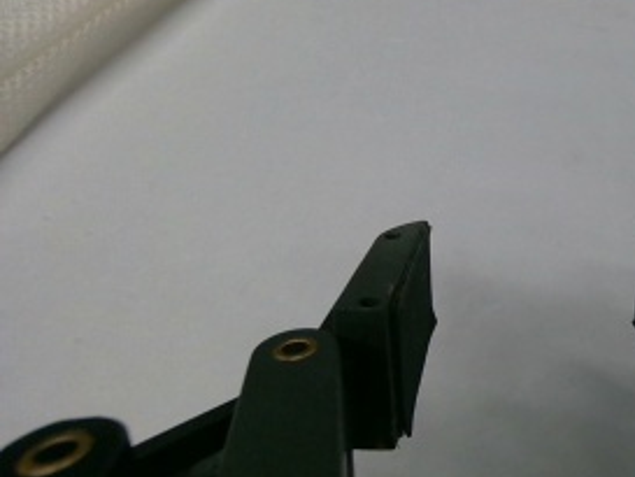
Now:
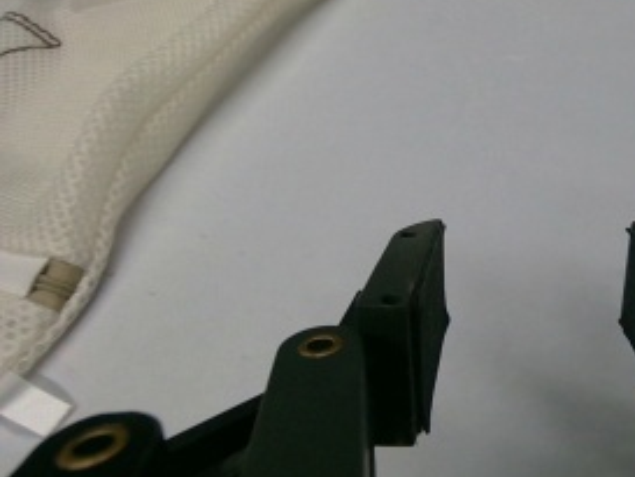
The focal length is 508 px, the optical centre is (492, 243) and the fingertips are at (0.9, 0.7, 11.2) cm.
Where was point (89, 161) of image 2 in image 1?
out of view
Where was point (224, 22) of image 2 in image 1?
out of view
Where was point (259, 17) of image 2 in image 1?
out of view
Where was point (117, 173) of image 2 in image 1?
out of view
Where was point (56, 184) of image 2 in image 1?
out of view
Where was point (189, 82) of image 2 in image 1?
[39, 57]
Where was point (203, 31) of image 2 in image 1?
[58, 3]
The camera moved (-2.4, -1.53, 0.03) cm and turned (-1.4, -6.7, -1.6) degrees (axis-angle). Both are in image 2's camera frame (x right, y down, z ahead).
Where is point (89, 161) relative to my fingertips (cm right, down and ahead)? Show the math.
Match in image 1: out of view, so can't triangulate
Estimated depth ≈ 20.0 cm
Right of the camera ≈ -16.1 cm
Down from the camera ≈ -3.3 cm
Offset = (right, down, depth) - fingertips = (-16.1, -3.3, 20.0) - (0.9, 0.7, 11.2) = (-17.0, -4.0, 8.8) cm
Between the fingers? no
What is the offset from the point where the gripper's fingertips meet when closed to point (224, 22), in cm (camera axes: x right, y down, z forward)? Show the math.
Match in image 1: out of view, so can't triangulate
Estimated depth ≈ 24.6 cm
Right of the camera ≈ -13.1 cm
Down from the camera ≈ -10.9 cm
Offset = (right, down, depth) - fingertips = (-13.1, -10.9, 24.6) - (0.9, 0.7, 11.2) = (-14.0, -11.6, 13.4) cm
Between the fingers? no
